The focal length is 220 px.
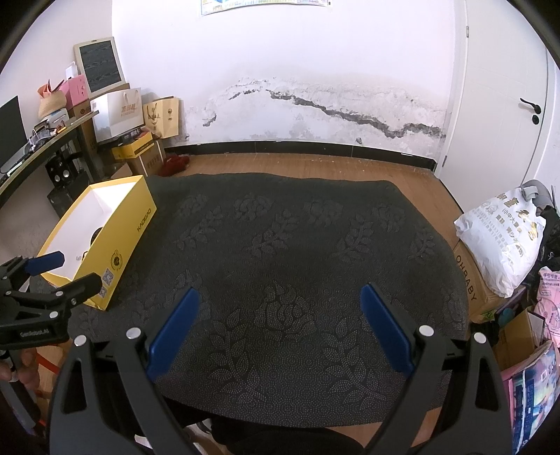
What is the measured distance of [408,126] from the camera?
1377 millimetres

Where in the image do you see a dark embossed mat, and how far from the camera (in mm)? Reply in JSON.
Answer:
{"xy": [280, 252], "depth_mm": 398}

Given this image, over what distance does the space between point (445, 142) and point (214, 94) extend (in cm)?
194.6

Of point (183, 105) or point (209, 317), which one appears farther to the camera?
point (183, 105)

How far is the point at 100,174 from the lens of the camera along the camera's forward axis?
1.14m

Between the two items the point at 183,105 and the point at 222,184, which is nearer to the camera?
the point at 222,184

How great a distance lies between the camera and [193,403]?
0.668 feet

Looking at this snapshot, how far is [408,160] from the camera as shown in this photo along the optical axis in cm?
156.3

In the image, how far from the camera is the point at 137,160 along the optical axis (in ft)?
4.07

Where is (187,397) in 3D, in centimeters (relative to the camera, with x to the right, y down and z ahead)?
(-13.2, 23.5, 20.9)

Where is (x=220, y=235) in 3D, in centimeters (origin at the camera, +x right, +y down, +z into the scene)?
(-12.5, 1.2, 43.2)

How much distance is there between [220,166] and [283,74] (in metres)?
0.86

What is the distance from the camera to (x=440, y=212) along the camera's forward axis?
1157 millimetres

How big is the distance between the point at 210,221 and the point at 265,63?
138.8cm

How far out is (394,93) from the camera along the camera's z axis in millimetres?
1213

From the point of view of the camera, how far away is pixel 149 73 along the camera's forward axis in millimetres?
1188

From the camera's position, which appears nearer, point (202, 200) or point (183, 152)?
point (202, 200)

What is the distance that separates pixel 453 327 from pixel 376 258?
20.9 centimetres
